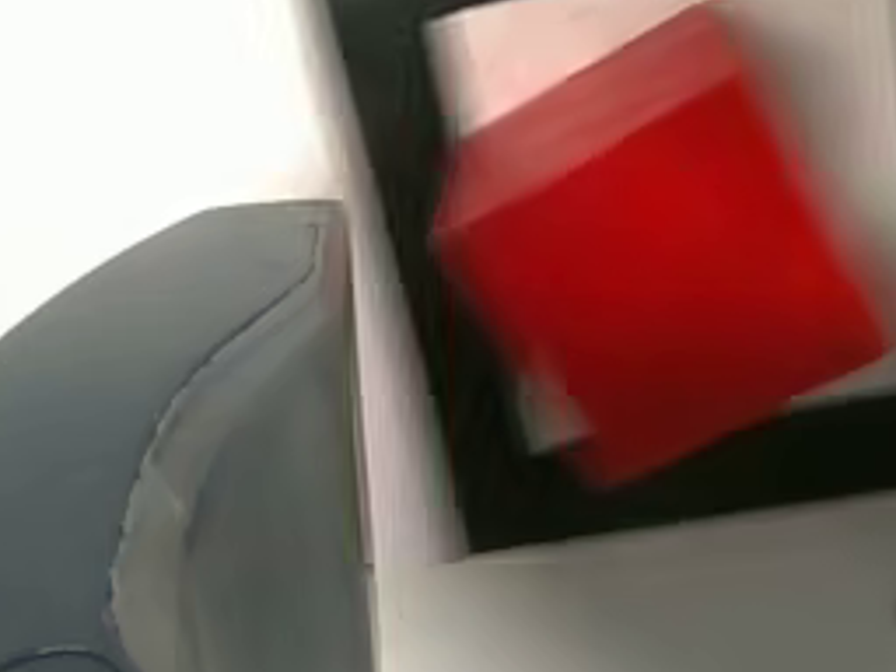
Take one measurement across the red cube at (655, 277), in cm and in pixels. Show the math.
Physical size ≈ 5.2 cm
Opposite edges: (555, 88), (736, 427)
Size in pixels = √((736 − 555)² + (427 − 88)²) = 384 px
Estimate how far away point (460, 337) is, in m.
0.212
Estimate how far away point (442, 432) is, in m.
0.219
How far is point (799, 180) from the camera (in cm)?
16.3
